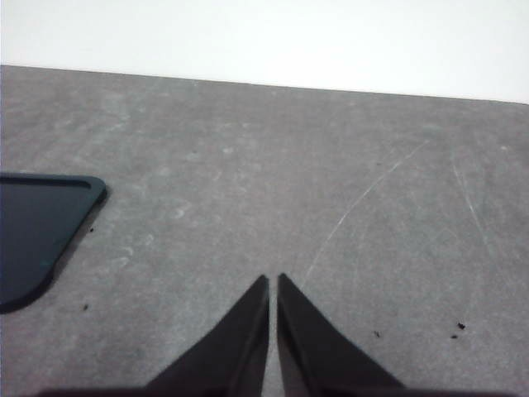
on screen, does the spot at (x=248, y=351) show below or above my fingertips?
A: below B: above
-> A
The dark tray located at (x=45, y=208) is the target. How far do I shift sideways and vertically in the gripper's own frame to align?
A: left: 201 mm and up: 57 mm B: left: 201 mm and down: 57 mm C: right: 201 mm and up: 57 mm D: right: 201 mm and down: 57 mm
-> B
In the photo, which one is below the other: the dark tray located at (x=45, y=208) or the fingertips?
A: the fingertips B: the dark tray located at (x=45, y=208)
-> A
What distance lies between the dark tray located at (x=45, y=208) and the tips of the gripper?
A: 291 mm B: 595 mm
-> A
